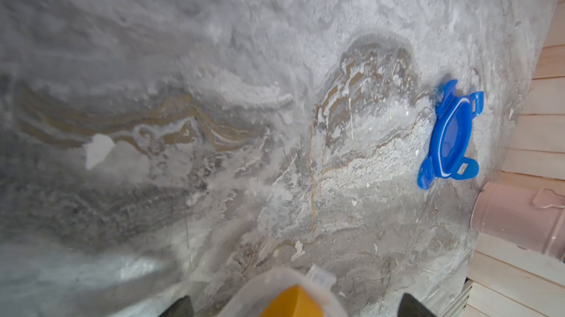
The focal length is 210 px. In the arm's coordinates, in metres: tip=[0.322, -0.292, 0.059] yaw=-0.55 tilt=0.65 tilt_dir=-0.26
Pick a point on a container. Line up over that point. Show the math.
Container: pixel (534, 219)
Spot straight below the gripper: (253, 256)
Offset right in the picture ≈ 0.412 m
Offset up in the picture ≈ -0.062 m (measured in the arm's xy plane; from this camera angle, the point appears above the landing spot)
Picture right, in the arm's axes = (cos(yaw), sin(yaw)) = (cos(-0.55), sin(-0.55)) = (0.853, -0.523)
Picture up, in the arm's axes = (-sin(yaw), cos(yaw)) = (0.523, 0.853)
Move = offset right × picture right + offset up × picture up = 0.412 × (0.853, -0.523) + (-0.062) × (0.523, 0.853) = (0.319, -0.268) m
Target = tip + move = (0.322, -0.292) + (0.319, -0.268) = (0.641, -0.560) m
Length of the move = √(0.319² + (-0.268)²) = 0.417 m
Already lined up (within 0.02 m)? 0.417 ≥ 0.02, so no
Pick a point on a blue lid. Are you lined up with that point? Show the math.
Blue lid: pixel (448, 112)
Spot straight below the gripper: (253, 256)
Offset right in the picture ≈ 0.210 m
Offset up in the picture ≈ 0.079 m
Picture right, in the arm's axes = (cos(yaw), sin(yaw)) = (cos(-0.55), sin(-0.55)) = (0.853, -0.523)
Picture up, in the arm's axes = (-sin(yaw), cos(yaw)) = (0.523, 0.853)
Move = offset right × picture right + offset up × picture up = 0.210 × (0.853, -0.523) + 0.079 × (0.523, 0.853) = (0.220, -0.042) m
Target = tip + move = (0.322, -0.292) + (0.220, -0.042) = (0.542, -0.334) m
Length of the move = √(0.220² + (-0.042)²) = 0.224 m
Lined up (within 0.02 m)? 0.224 ≥ 0.02, so no
